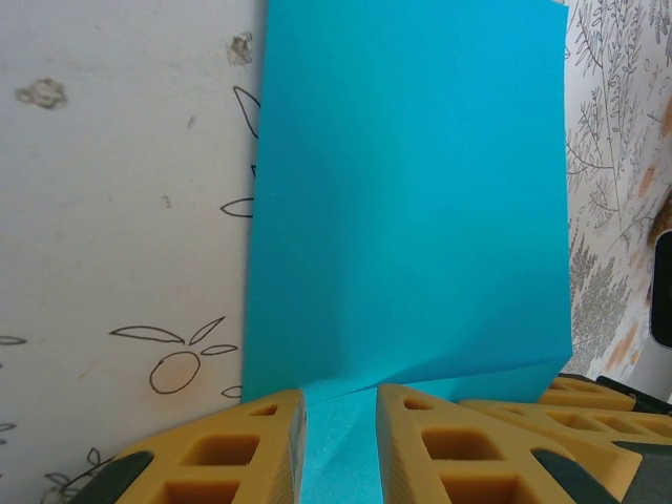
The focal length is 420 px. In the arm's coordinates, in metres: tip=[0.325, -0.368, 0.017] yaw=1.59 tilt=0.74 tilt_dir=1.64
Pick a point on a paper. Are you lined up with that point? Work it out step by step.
Paper: pixel (410, 200)
Spot straight below the gripper: (324, 394)
Offset right in the image ≈ 0.026 m
Offset up in the image ≈ 0.042 m
Image right, in the arm's axes = (cos(yaw), sin(yaw)) = (cos(1.59), sin(1.59)) = (-0.019, 1.000)
Image up, in the arm's axes = (-sin(yaw), cos(yaw)) = (-1.000, -0.019)
Move = offset right × image right + offset up × image up = 0.026 × (-0.019, 1.000) + 0.042 × (-1.000, -0.019) = (-0.042, 0.025) m
Target = tip + move = (0.325, -0.368) + (-0.042, 0.025) = (0.283, -0.343) m
Length of the move = √((-0.042)² + 0.025²) = 0.049 m
Lined up (within 0.02 m)? 0.049 ≥ 0.02, so no
